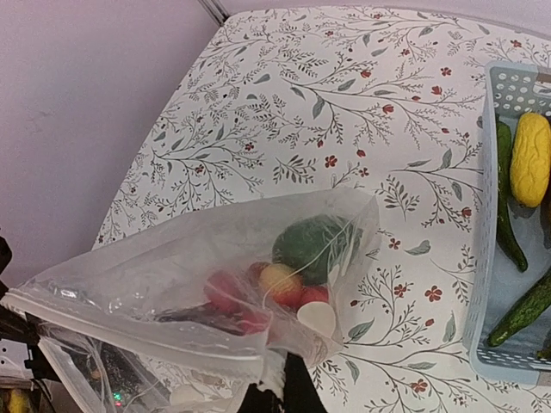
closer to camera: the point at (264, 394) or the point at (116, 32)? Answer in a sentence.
The nearer to the camera, of the point at (264, 394) and the point at (116, 32), is the point at (264, 394).

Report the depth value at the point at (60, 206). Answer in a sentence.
The point at (60, 206) has a depth from the camera of 18.6 inches.

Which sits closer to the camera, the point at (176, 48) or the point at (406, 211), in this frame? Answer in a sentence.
Of the point at (406, 211) and the point at (176, 48), the one nearer the lens is the point at (406, 211).

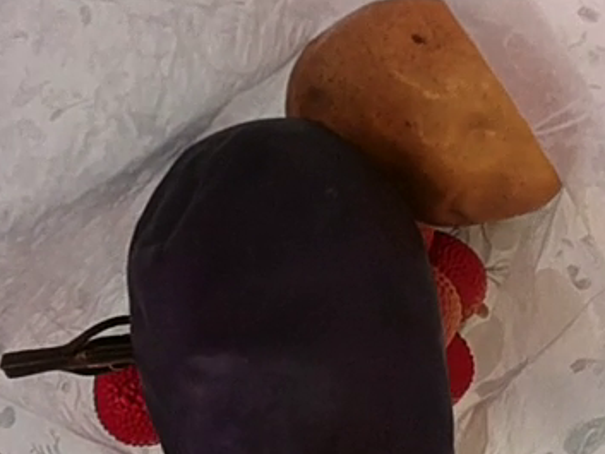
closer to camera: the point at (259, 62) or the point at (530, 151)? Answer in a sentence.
The nearer to the camera, of the point at (259, 62) and the point at (530, 151), is the point at (530, 151).

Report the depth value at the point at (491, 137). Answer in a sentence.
The point at (491, 137) has a depth from the camera of 5.8 inches.

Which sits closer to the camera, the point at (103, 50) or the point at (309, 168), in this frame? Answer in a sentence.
Of the point at (309, 168) and the point at (103, 50), the one nearer the lens is the point at (309, 168).

